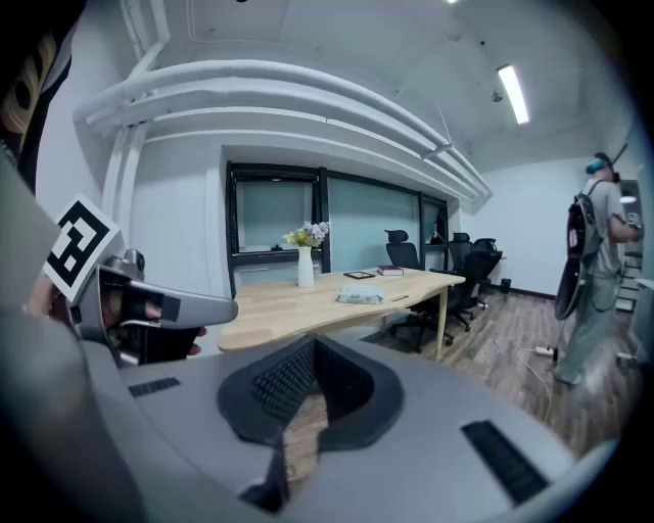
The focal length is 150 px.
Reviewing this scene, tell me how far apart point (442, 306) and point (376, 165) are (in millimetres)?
1458

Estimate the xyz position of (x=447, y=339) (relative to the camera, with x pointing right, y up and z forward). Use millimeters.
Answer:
(1288, -800, 1208)

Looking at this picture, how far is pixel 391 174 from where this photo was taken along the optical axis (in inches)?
63.31

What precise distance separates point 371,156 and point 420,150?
621 millimetres

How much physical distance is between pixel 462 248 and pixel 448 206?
3.249 ft

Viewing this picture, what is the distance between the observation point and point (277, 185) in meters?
1.417

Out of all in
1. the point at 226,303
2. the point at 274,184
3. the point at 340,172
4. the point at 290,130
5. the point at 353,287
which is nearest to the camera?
the point at 226,303

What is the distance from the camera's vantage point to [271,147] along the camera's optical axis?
1.015 meters

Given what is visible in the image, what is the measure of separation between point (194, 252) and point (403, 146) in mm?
2152

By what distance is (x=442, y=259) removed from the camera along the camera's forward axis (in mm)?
2755

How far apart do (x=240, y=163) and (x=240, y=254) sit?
2.694 ft

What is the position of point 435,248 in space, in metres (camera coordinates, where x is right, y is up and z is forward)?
(2.202, 0.239, 2.540)

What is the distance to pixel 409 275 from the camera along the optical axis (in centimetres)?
105.8

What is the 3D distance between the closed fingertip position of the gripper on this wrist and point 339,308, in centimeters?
48.2

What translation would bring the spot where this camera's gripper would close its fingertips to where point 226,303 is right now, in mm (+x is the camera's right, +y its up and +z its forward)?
(-87, 10, 31)

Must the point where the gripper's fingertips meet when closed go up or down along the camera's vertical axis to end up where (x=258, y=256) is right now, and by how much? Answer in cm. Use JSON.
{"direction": "up", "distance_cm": 9.1}

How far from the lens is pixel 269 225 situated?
4.820ft

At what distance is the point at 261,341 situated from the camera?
0.363 m

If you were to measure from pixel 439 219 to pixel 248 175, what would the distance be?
3416mm

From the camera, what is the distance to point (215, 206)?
90.0 cm

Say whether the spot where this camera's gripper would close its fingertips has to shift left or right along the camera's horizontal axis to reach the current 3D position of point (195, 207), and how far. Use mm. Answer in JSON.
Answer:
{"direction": "left", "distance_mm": 840}

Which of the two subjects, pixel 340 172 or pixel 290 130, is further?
pixel 340 172

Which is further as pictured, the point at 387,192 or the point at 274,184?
the point at 387,192

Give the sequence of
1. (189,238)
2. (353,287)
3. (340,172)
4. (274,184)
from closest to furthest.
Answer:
(353,287) < (189,238) < (274,184) < (340,172)

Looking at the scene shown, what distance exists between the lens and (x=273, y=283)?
99.0cm

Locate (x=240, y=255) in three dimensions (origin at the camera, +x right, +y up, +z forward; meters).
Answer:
(-0.687, 0.046, 1.240)

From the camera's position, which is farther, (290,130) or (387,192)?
(387,192)
